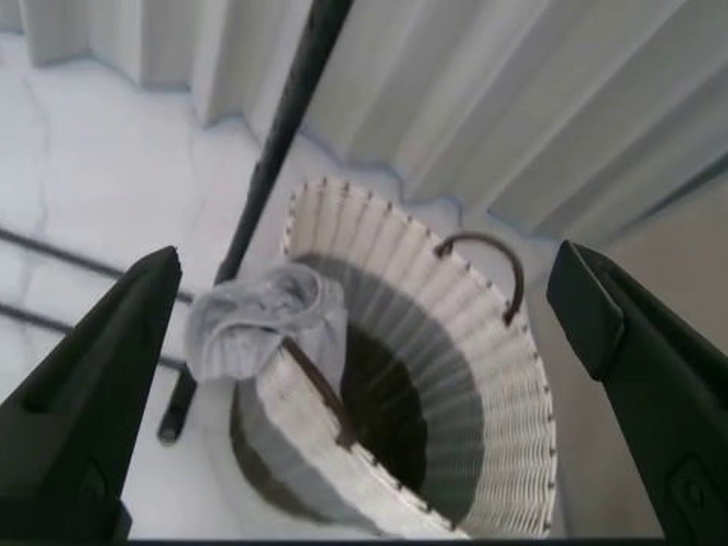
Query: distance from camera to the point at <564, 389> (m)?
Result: Depth: 1.227 m.
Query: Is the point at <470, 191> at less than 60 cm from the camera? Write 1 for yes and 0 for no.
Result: 0
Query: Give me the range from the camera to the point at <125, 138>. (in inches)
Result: About 44.8 in.
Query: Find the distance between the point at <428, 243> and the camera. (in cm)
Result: Around 72.9 cm.
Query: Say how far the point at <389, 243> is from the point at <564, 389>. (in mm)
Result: 725 mm or so.
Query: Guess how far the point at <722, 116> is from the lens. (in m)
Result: Depth: 1.169 m.
